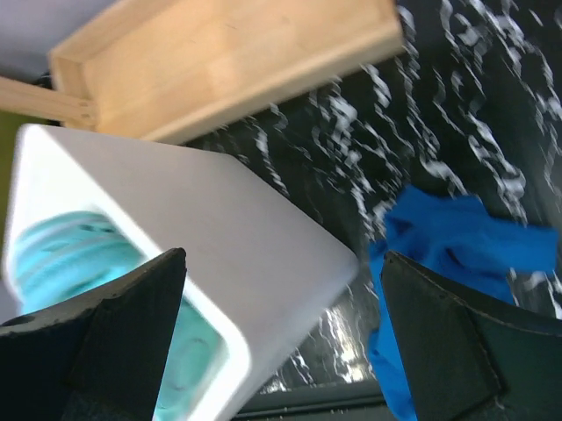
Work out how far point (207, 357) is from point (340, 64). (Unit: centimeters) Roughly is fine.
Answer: roughly 35 centimeters
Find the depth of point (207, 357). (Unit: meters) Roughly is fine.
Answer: roughly 0.23 meters
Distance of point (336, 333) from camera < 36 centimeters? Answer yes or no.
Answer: no
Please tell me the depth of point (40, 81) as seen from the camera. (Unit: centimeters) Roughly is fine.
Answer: roughly 71 centimeters
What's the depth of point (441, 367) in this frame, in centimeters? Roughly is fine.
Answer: roughly 9 centimeters
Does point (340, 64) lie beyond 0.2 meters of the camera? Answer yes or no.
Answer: yes
